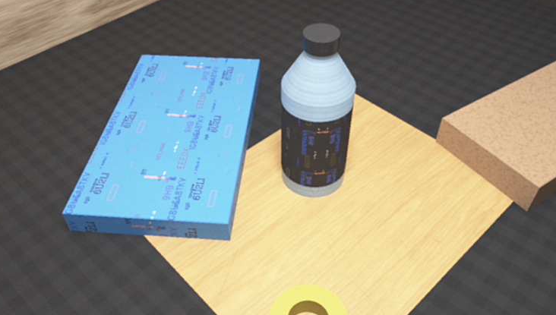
(1) Which of the two, the box located at <532, 130> or the bottle located at <316, 115>, is further from the camera? Reply in plain English.
Solution: Looks like the box.
(2) I'd like to know which is nearer the camera: the spot at <233, 212> or the spot at <154, 99>. Reply in plain English.
Solution: the spot at <233, 212>
(3) Of the two, the spot at <435, 234> and the spot at <428, 130>, which one is farther back? Reply in plain English.
Solution: It's the spot at <428, 130>.
(4) Depth to the spot at <454, 116>, please. [cm] Reply in plain English.
Solution: I'd say 52.2 cm.
